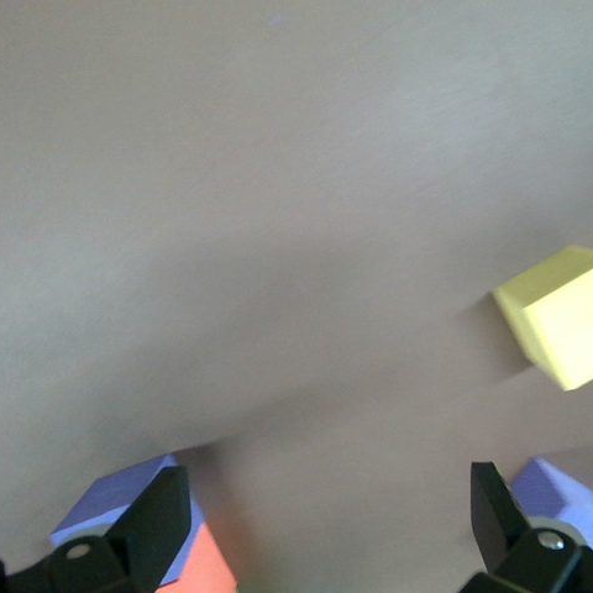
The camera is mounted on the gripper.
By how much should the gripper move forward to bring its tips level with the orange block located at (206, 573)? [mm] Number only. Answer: 163
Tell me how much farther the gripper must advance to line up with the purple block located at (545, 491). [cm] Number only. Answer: 15.6
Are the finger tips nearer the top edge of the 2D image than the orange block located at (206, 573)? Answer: yes
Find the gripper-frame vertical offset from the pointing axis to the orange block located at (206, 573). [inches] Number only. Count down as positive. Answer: +6.3
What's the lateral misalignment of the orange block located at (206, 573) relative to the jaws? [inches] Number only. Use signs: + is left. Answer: +3.9
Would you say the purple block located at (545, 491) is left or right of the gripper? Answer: right
